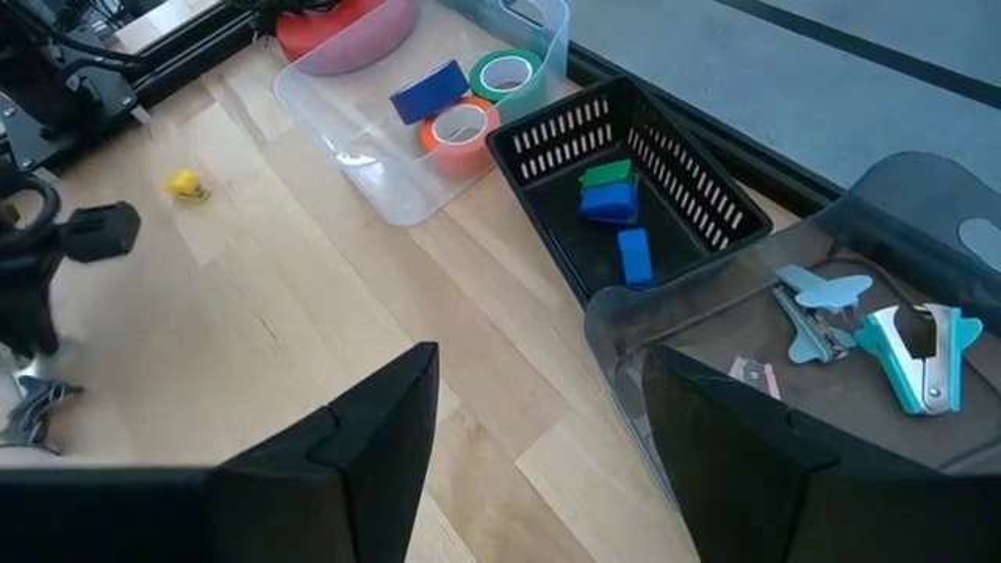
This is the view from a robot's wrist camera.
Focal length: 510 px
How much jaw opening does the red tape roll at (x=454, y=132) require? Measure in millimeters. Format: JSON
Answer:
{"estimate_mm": 58}
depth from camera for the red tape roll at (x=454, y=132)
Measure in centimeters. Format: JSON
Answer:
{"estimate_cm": 39.7}
